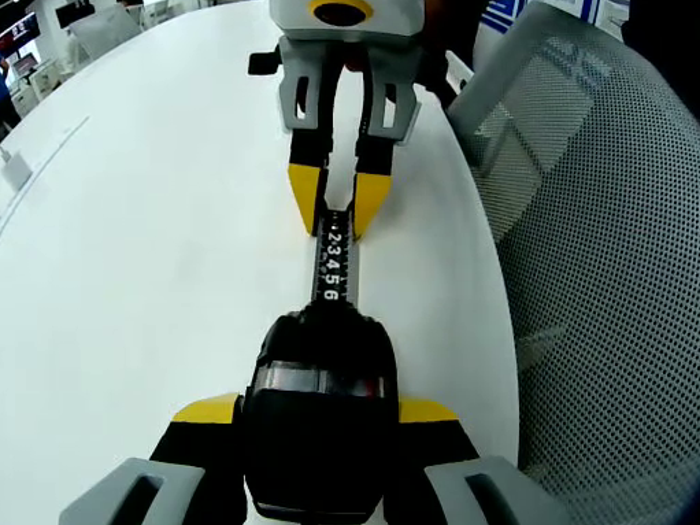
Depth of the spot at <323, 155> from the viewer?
Its depth is about 175 millimetres.
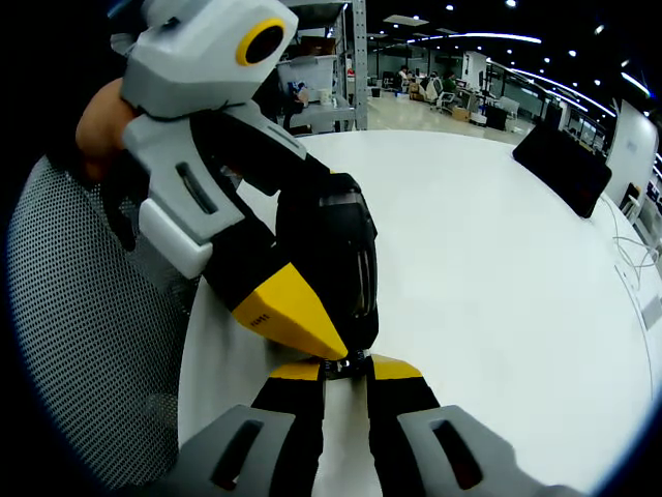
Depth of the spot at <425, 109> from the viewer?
Its depth is about 3703 millimetres.
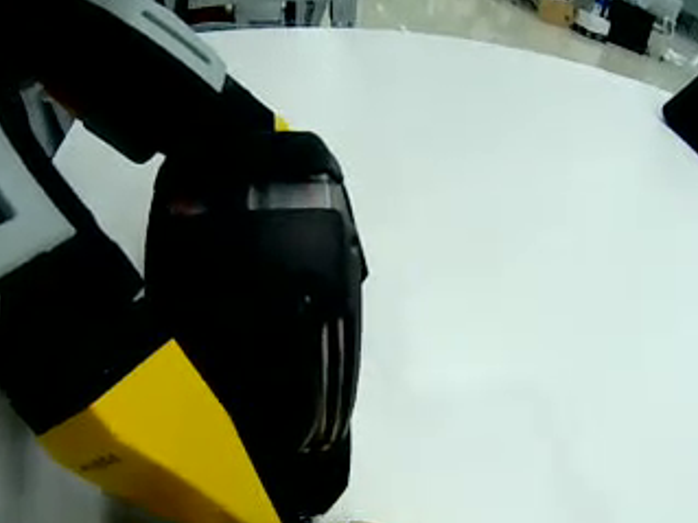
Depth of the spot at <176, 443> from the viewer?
Its depth is about 68 millimetres.
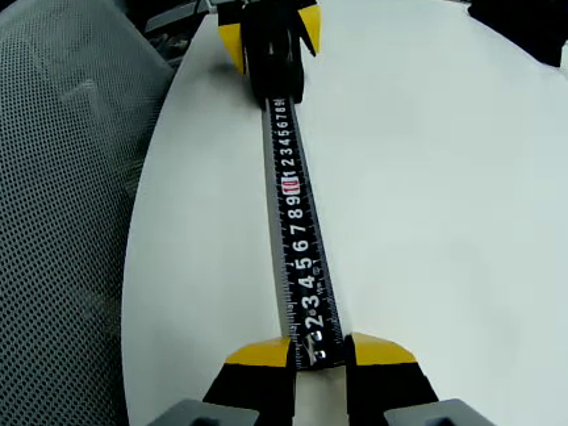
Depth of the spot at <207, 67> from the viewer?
Its depth is about 295 millimetres.
